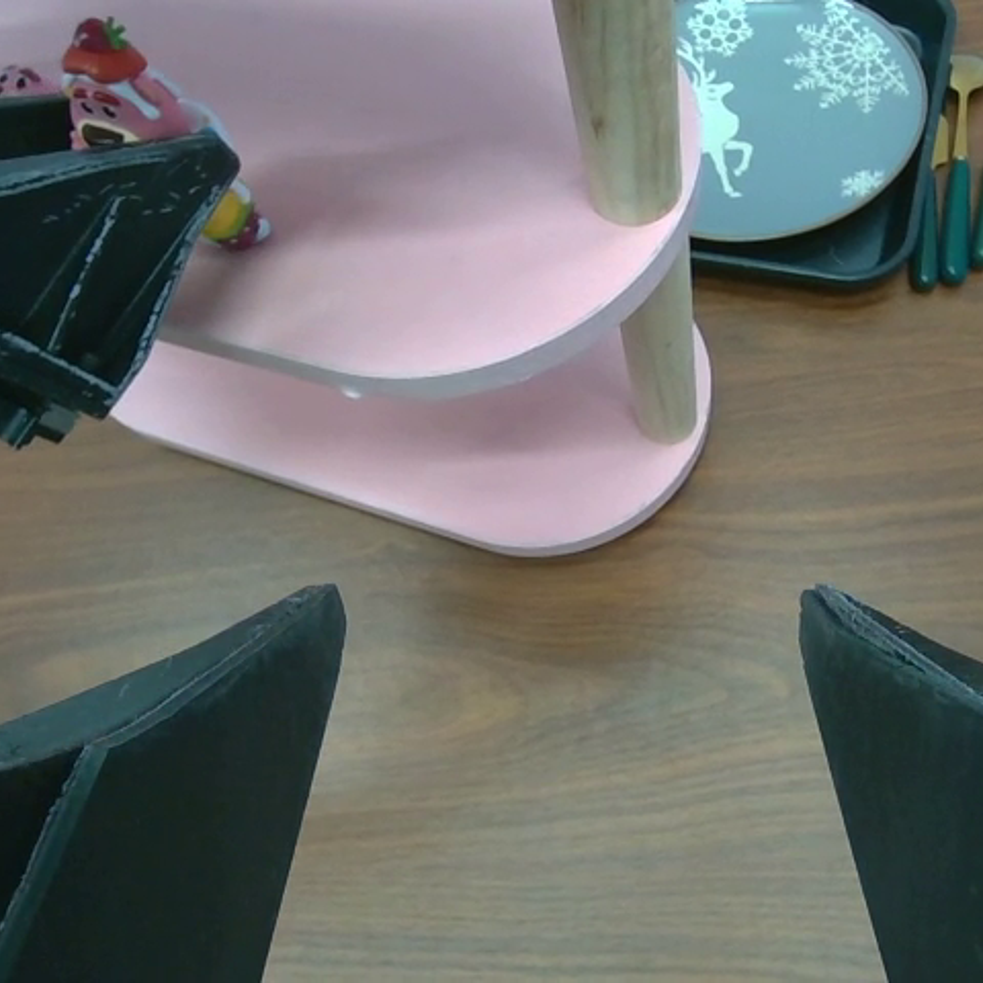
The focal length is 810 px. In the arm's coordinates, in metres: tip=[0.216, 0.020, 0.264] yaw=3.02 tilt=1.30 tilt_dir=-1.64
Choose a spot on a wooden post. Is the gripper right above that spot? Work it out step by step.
Wooden post: at (619, 41)
Spot straight below the gripper: (663, 760)
Gap right in the image ≈ 0.014 m (measured parallel to the ground, though from here the point appears left of the landing spot)
Gap up in the image ≈ 0.138 m
Image right, in the arm's axes = (cos(yaw), sin(yaw)) = (cos(3.02), sin(3.02)) = (-0.993, 0.121)
Image up, in the arm's axes = (-sin(yaw), cos(yaw)) = (-0.121, -0.993)
Move = gap right × image right + gap up × image up = 0.014 × (-0.993, 0.121) + 0.138 × (-0.121, -0.993) = (-0.031, -0.135) m
Target = tip + move = (0.216, 0.020) + (-0.031, -0.135) = (0.185, -0.115) m
Length of the move = √((-0.031)² + (-0.135)²) = 0.139 m
Lined up (within 0.02 m)? 0.139 ≥ 0.02, so no
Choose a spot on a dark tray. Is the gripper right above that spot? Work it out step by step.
Dark tray: at (850, 254)
Spot straight below the gripper: (663, 760)
Gap right in the image ≈ 0.120 m
Gap up in the image ≈ 0.274 m
Image right, in the arm's axes = (cos(yaw), sin(yaw)) = (cos(3.02), sin(3.02)) = (-0.993, 0.121)
Image up, in the arm's axes = (-sin(yaw), cos(yaw)) = (-0.121, -0.993)
Move = gap right × image right + gap up × image up = 0.120 × (-0.993, 0.121) + 0.274 × (-0.121, -0.993) = (-0.152, -0.258) m
Target = tip + move = (0.216, 0.020) + (-0.152, -0.258) = (0.064, -0.238) m
Length of the move = √((-0.152)² + (-0.258)²) = 0.299 m
Lined up (within 0.02 m)? 0.299 ≥ 0.02, so no
